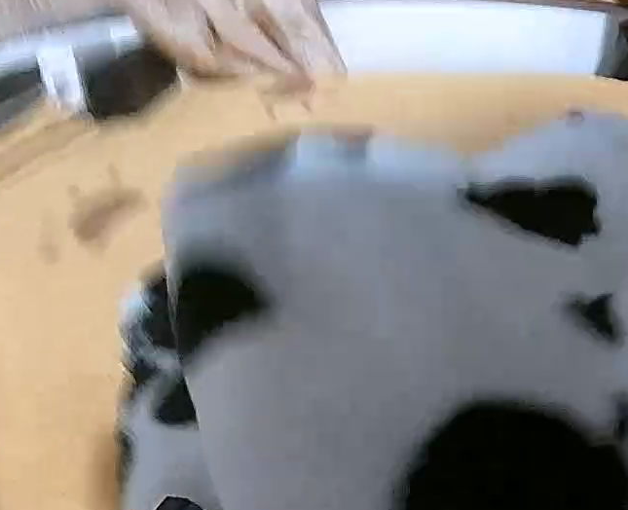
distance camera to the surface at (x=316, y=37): 40 cm
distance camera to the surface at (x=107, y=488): 18 cm
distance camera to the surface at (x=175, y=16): 35 cm
